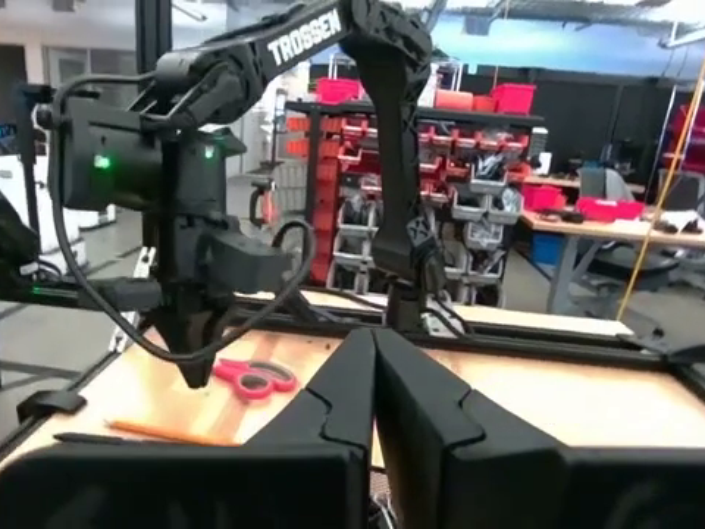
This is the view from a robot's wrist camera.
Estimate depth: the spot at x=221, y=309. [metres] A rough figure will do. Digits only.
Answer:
0.39
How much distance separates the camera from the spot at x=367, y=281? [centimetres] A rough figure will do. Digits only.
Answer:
232
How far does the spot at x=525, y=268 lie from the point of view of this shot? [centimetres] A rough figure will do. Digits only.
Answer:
371
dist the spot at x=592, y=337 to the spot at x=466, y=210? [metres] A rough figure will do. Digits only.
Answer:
1.47
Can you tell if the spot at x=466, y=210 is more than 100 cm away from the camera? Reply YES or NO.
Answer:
YES.
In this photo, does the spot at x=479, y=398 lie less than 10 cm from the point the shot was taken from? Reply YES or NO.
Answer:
YES.
